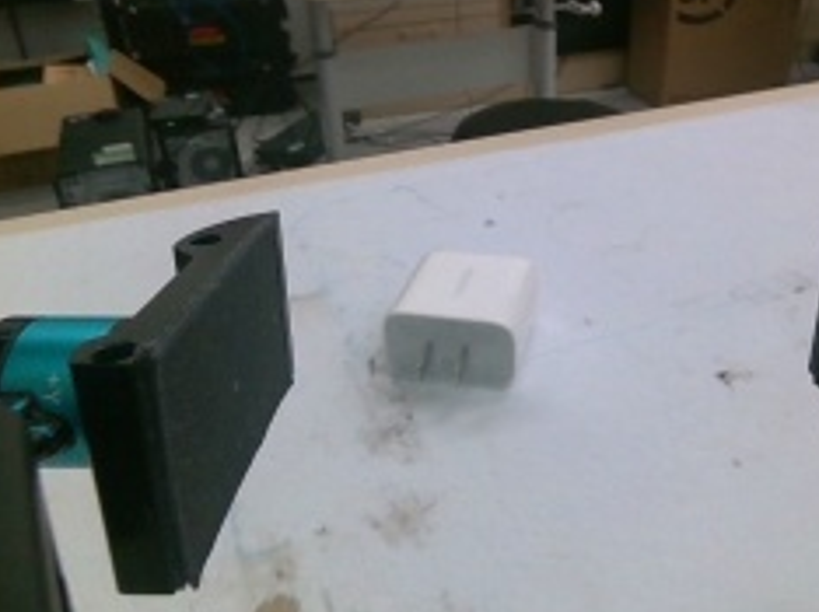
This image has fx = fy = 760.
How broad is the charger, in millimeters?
Looks like 47 millimeters.

